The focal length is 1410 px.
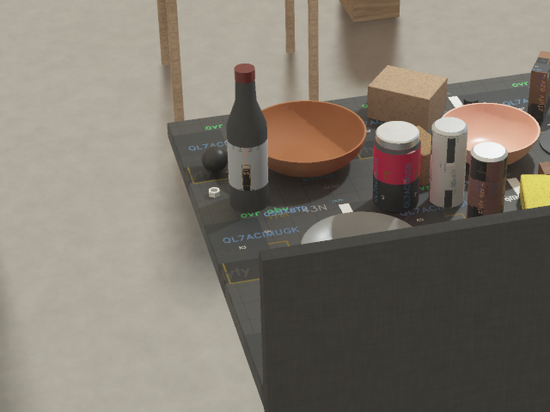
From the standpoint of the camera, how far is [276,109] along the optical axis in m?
2.291

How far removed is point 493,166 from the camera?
6.546ft

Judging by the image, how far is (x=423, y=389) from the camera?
175.9cm

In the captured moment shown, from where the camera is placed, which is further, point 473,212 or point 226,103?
point 226,103

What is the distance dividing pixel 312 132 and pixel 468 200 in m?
0.350

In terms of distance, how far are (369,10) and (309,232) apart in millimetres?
2473

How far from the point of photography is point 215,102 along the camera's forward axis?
4032 millimetres

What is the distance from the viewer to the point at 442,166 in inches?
82.12

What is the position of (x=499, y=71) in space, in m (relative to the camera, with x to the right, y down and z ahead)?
(0.662, -0.396, 4.151)

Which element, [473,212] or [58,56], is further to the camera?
[58,56]

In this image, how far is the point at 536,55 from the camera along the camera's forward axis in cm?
423.1

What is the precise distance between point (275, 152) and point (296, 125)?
0.068 m

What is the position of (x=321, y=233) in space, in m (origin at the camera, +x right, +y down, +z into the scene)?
(0.068, 0.041, 2.057)

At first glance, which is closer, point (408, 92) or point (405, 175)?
point (405, 175)

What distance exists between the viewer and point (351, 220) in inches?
82.00

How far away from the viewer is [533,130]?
7.344 ft

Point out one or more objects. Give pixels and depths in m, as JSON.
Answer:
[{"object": "can", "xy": [486, 179], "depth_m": 2.008}]

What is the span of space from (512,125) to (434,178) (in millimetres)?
241
